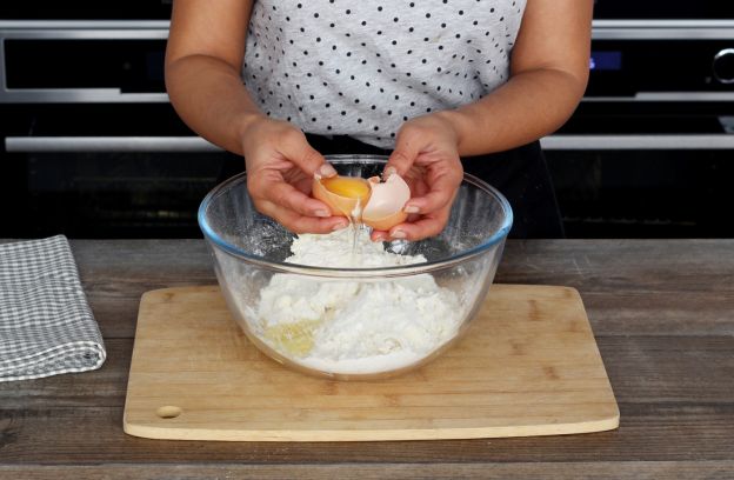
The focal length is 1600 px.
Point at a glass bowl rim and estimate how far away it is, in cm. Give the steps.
Location: (354, 272)
Opposite edges: (201, 230), (505, 234)
Apparent size = sqrt((505 - 201)^2 + (234 - 230)^2) = 304 px
Actual size: about 23.4 cm
Distance = focal length * actual size / apparent size = 1600 * 23.4 / 304 = 123.2 cm
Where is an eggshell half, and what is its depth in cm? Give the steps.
Location: (386, 202)
Opposite edges: (374, 228), (399, 175)
Apparent size = sqrt((399 - 374)^2 + (228 - 175)^2) = 59 px
Actual size: about 4.6 cm
Distance = focal length * actual size / apparent size = 1600 * 4.6 / 59 = 124.7 cm
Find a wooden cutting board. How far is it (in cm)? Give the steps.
Location: (431, 401)
Opposite edges: (131, 380), (604, 377)
Apparent size = sqrt((604 - 131)^2 + (380 - 377)^2) = 473 px
Actual size: about 37.2 cm
Distance = focal length * actual size / apparent size = 1600 * 37.2 / 473 = 125.8 cm
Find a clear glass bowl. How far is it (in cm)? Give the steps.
Location: (392, 292)
Opposite edges: (220, 282), (491, 282)
Apparent size = 491 - 220 = 271 px
Actual size: about 21.4 cm
Distance = focal length * actual size / apparent size = 1600 * 21.4 / 271 = 126.3 cm
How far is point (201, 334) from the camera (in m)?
1.337
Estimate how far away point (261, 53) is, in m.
1.676
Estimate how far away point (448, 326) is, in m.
1.277
